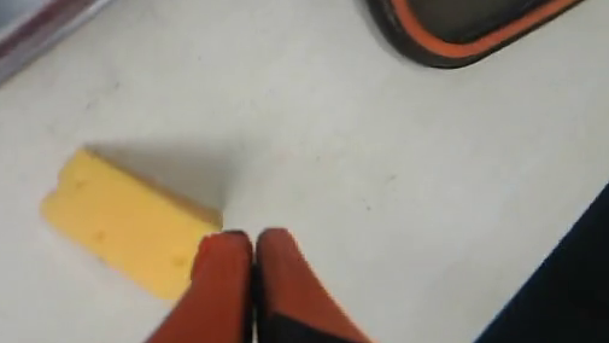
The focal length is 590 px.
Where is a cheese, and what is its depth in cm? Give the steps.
Position in the image: (144, 230)
Endpoints: (105, 261), (150, 184)
Span in pixels = √((150 − 105)² + (261 − 184)²) = 89 px
Actual span ≈ 3.2 cm
Depth = focal length × actual span / span in pixels = 590 × 3.2 / 89 = 21.2 cm
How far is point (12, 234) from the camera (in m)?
0.229
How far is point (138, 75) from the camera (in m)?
0.240
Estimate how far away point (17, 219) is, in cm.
22.9
